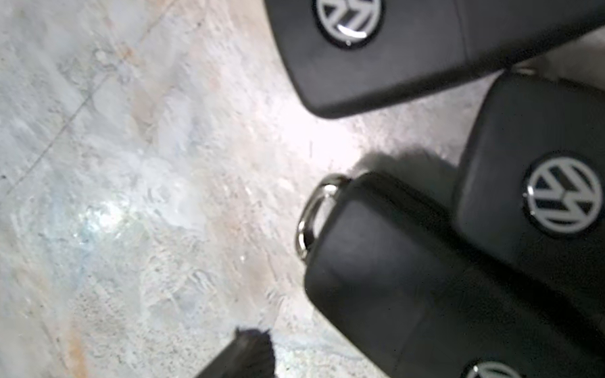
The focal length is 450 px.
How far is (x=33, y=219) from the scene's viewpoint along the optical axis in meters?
0.164

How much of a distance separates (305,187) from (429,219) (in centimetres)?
3.6

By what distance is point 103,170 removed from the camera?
146 millimetres

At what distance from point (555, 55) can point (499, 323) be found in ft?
0.157

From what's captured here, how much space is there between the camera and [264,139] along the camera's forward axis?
0.116 meters

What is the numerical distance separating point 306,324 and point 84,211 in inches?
2.85

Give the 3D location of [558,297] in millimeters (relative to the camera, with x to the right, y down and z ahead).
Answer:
(49, 20, 79)

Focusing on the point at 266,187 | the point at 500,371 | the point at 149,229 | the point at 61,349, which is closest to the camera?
the point at 500,371

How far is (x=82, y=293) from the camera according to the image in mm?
160

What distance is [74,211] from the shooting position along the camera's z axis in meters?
0.155

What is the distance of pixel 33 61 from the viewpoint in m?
0.150

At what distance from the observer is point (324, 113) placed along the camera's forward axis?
0.293ft

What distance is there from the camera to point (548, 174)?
0.068 metres

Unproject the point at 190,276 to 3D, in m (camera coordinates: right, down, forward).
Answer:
(-0.027, 0.021, 0.138)

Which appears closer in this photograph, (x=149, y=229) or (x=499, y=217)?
(x=499, y=217)

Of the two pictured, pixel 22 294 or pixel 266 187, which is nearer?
pixel 266 187

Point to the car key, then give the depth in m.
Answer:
(462, 326), 0.083 m

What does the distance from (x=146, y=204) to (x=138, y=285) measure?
23 mm
